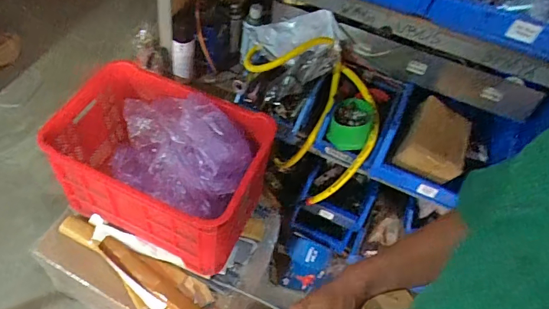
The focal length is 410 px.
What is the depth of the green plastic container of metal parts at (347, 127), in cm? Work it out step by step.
Edges: (350, 98), (350, 151)
Real span ≈ 13.8 cm
Apparent span = 151 - 98 = 53 px
Depth = focal length · real span / apparent span = 410 · 13.8 / 53 = 106.8 cm
